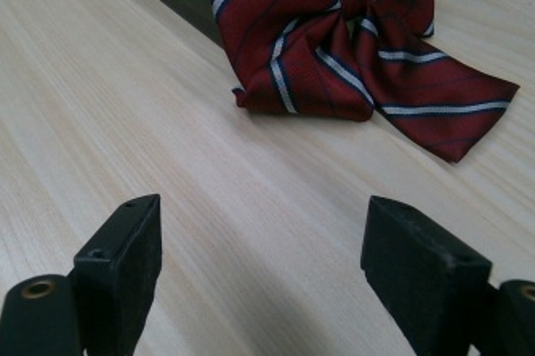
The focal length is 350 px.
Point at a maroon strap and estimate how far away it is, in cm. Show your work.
Location: (309, 71)
Opposite edges: (217, 23), (511, 99)
Size in the image = √((511 - 217)² + (99 - 23)²) = 304 px
Actual size ≈ 14.6 cm
Depth = focal length · actual size / size in the image = 350 · 14.6 / 304 = 16.8 cm
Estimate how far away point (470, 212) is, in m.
0.15
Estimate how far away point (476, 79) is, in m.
0.18
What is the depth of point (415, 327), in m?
0.08
